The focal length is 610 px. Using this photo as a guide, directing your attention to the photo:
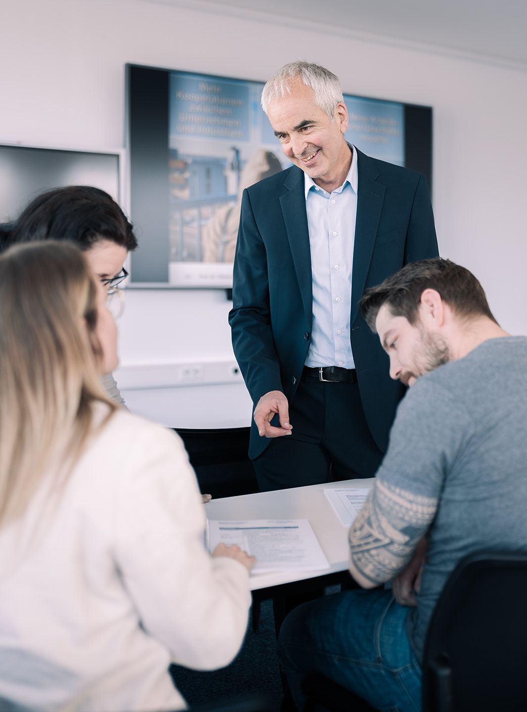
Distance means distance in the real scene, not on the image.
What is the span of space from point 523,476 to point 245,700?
0.57 metres

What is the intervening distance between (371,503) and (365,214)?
112cm

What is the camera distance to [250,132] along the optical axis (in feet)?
11.8

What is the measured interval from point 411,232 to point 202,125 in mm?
1922

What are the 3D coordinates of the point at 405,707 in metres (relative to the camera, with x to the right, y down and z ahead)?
(0.27, 0.66, 1.14)

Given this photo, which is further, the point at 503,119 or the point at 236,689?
the point at 503,119

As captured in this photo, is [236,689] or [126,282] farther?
[126,282]

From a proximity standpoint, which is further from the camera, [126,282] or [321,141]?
[126,282]

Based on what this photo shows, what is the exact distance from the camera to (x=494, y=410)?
1023 mm

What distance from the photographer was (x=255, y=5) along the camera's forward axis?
3.54 meters

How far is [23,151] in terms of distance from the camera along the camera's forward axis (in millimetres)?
3127

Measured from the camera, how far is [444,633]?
96cm

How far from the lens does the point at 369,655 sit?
47.1 inches

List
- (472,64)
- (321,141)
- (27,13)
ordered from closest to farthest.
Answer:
(321,141) < (27,13) < (472,64)

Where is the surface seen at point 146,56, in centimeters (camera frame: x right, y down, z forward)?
(-65, -166, 338)

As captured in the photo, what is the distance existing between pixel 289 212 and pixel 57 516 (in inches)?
55.7

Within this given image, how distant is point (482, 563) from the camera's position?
34.8 inches

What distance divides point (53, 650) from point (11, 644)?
0.06 m

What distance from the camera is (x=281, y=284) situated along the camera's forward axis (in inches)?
78.7

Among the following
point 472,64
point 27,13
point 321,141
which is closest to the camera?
point 321,141

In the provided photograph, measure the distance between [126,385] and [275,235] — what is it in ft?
5.85

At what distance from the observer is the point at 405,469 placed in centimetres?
103

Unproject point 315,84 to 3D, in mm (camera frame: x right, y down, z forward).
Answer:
(160, -835, 1876)
